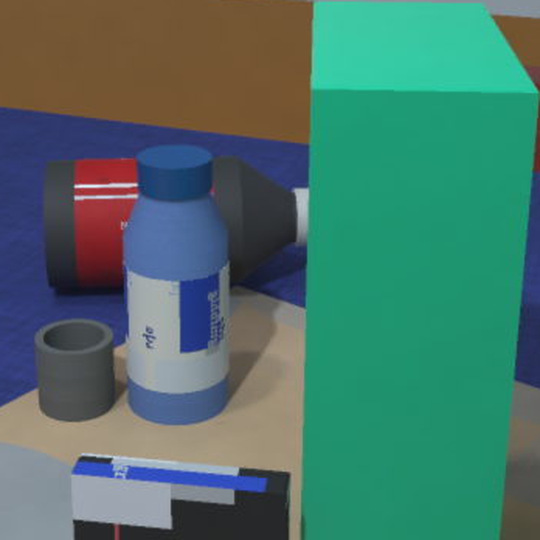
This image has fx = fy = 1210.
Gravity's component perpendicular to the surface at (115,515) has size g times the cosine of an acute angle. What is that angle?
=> 90°
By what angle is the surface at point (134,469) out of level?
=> 2°
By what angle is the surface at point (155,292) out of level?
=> 90°
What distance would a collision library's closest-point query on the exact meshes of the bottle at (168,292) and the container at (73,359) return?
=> 0.005m
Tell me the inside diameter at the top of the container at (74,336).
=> 0.026m
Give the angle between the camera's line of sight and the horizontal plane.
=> 24°
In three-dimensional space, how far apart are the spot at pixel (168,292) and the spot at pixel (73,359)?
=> 0.050m
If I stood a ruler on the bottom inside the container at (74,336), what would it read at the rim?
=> 0.023m
